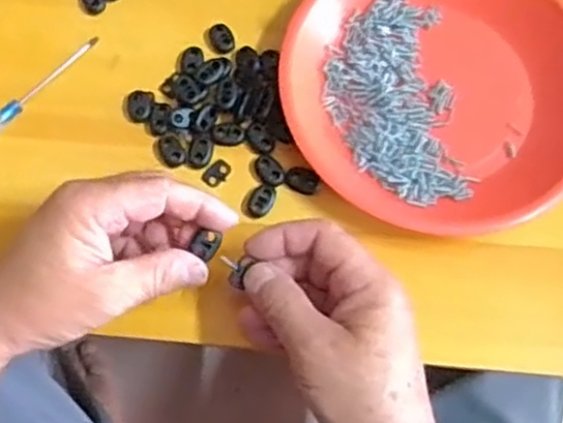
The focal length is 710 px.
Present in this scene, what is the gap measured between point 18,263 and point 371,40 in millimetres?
268

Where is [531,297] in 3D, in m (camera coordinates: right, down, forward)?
(0.158, 0.054, 0.475)

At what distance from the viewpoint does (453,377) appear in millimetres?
555

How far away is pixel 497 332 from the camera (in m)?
0.48

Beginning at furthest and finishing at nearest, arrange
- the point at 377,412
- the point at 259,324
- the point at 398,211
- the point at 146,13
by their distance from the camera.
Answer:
the point at 146,13 > the point at 398,211 > the point at 259,324 > the point at 377,412

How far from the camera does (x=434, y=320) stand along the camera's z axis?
1.585 ft

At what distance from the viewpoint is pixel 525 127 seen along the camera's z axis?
460mm

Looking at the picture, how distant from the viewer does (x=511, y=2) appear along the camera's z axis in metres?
0.47

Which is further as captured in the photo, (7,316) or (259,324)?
(259,324)

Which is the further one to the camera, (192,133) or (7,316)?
(192,133)

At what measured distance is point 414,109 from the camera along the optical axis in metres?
0.46

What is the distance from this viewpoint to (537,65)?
462 millimetres

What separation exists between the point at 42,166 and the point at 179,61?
0.11 metres

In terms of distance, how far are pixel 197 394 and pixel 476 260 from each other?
50.4 centimetres

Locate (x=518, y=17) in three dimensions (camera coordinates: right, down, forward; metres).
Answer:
(0.151, -0.124, 0.466)

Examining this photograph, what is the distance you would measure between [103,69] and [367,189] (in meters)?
0.19

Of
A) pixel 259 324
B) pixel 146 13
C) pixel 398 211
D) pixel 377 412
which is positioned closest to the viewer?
pixel 377 412

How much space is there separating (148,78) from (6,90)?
9.5cm

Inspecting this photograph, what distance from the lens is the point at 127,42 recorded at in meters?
0.47

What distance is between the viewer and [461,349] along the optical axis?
0.48 m

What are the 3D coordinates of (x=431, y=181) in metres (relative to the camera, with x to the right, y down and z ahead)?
(0.091, -0.019, 0.445)

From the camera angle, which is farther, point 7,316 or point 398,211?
point 398,211

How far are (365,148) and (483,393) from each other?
223mm
